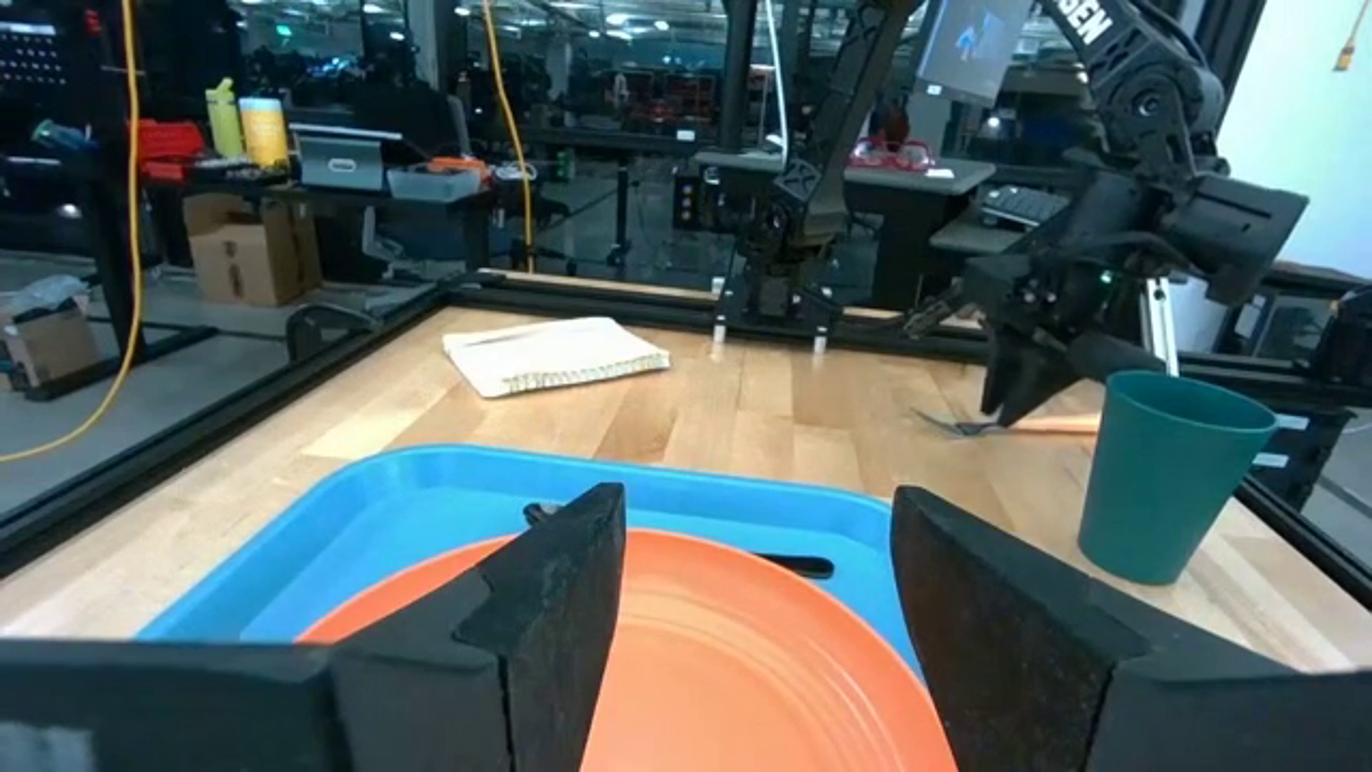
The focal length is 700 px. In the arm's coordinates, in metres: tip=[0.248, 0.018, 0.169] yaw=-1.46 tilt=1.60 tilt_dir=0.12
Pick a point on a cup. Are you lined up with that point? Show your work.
Cup: at (1184, 438)
Where the gripper would land, going straight down: below the image
Error right in the image ≈ 0.261 m
Error up in the image ≈ 0.250 m
Image right, in the arm's axes = (cos(yaw), sin(yaw)) = (cos(-1.46), sin(-1.46)) = (0.111, -0.994)
Image up, in the arm's axes = (-sin(yaw), cos(yaw)) = (0.994, 0.111)
Move = error right × image right + error up × image up = 0.261 × (0.111, -0.994) + 0.250 × (0.994, 0.111) = (0.277, -0.232) m
New position = tip + move = (0.248, 0.018) + (0.277, -0.232) = (0.525, -0.214) m
Length of the move = √(0.277² + (-0.232)²) = 0.361 m
Lined up (within 0.02 m)? 0.361 ≥ 0.02, so no
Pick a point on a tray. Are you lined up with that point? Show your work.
Tray: at (416, 502)
Where the gripper would land, going straight down: below the image
Error right in the image ≈ -0.164 m
Error up in the image ≈ 0.278 m
Image right, in the arm's axes = (cos(yaw), sin(yaw)) = (cos(-1.46), sin(-1.46)) = (0.111, -0.994)
Image up, in the arm's axes = (-sin(yaw), cos(yaw)) = (0.994, 0.111)
Move = error right × image right + error up × image up = -0.164 × (0.111, -0.994) + 0.278 × (0.994, 0.111) = (0.258, 0.194) m
New position = tip + move = (0.248, 0.018) + (0.258, 0.194) = (0.506, 0.212) m
Length of the move = √(0.258² + 0.194²) = 0.323 m
Lined up (within 0.02 m)? 0.323 ≥ 0.02, so no
